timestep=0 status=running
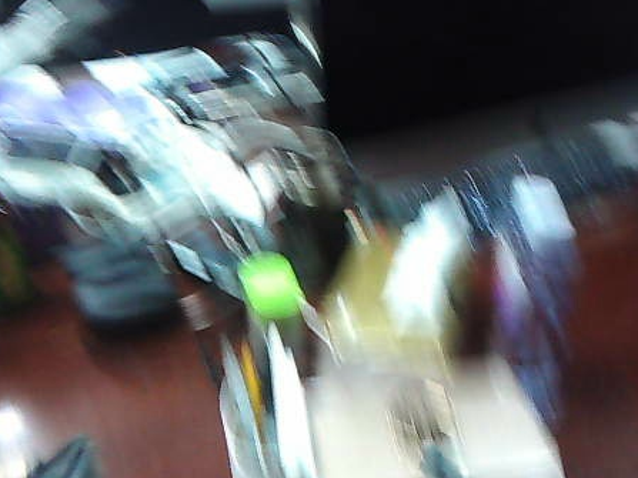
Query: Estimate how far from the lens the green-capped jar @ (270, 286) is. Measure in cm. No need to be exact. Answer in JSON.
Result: {"answer_cm": 60}
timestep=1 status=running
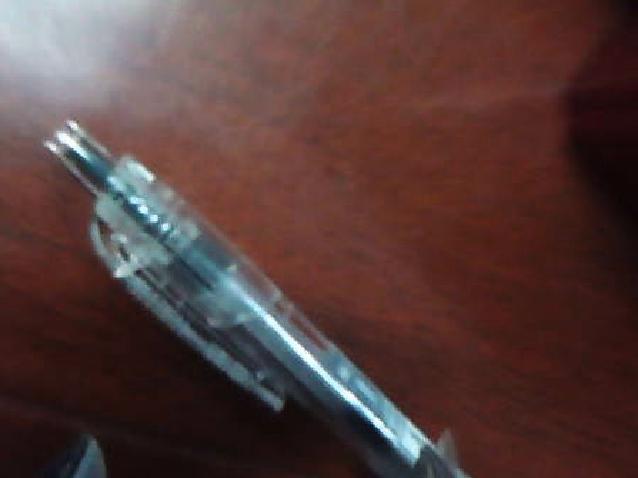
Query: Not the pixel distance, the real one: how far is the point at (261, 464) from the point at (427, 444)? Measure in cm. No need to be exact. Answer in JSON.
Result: {"answer_cm": 3}
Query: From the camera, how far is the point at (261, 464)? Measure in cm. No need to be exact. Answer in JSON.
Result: {"answer_cm": 12}
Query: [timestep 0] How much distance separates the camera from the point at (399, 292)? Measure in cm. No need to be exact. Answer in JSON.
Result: {"answer_cm": 55}
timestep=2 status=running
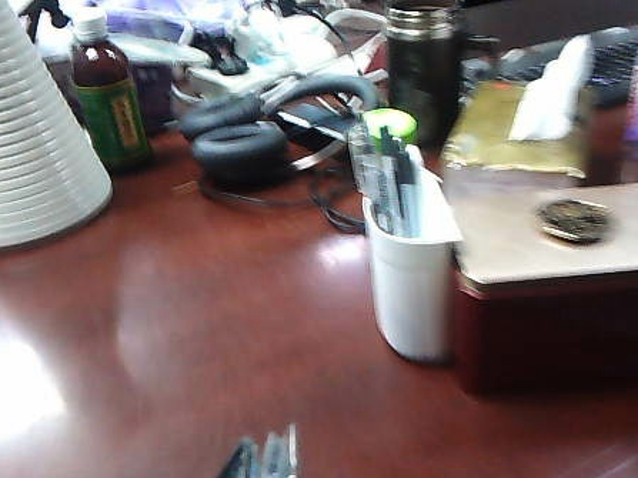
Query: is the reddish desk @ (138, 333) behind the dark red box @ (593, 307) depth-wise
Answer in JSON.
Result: {"answer": true}
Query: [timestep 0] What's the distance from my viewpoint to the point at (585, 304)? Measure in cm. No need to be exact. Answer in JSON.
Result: {"answer_cm": 70}
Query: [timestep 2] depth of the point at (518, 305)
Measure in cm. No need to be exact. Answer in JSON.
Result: {"answer_cm": 38}
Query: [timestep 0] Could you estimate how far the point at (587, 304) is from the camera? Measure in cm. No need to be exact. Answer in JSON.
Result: {"answer_cm": 70}
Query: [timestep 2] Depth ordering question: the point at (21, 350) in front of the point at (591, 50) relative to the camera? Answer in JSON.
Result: {"answer": true}
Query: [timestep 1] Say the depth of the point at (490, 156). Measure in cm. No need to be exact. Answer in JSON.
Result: {"answer_cm": 13}
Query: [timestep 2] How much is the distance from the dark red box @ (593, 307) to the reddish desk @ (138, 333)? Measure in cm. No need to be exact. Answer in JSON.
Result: {"answer_cm": 32}
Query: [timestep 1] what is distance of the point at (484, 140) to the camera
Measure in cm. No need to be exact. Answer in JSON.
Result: {"answer_cm": 13}
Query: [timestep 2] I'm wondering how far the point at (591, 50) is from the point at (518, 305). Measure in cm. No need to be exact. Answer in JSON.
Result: {"answer_cm": 62}
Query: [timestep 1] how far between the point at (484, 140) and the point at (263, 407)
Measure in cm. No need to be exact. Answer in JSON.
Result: {"answer_cm": 7}
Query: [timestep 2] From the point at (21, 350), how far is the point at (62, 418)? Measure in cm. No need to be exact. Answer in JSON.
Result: {"answer_cm": 9}
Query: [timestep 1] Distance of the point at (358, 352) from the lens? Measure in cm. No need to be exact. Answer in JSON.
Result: {"answer_cm": 13}
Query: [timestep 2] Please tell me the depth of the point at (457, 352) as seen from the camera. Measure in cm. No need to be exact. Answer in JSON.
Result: {"answer_cm": 42}
